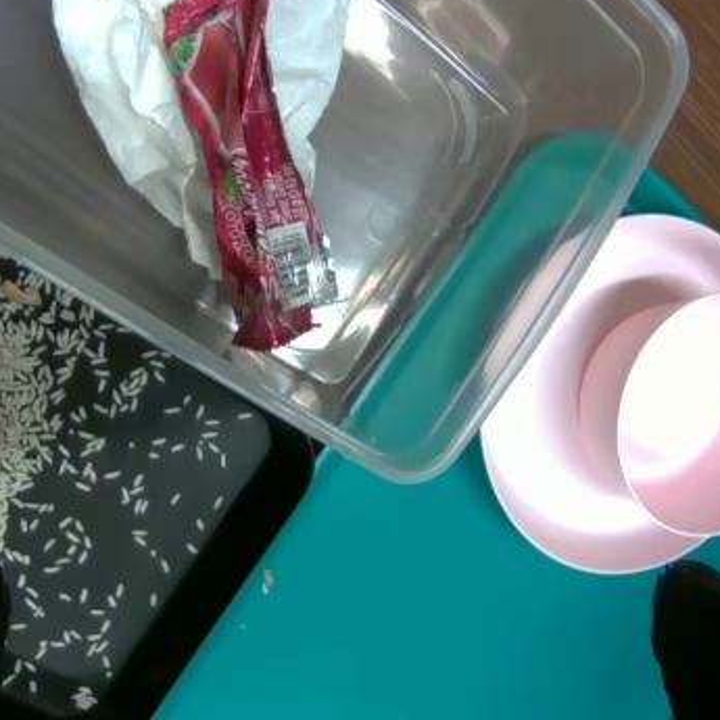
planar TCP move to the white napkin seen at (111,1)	79 mm to the left; 77 mm up
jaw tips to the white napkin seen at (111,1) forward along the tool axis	196 mm
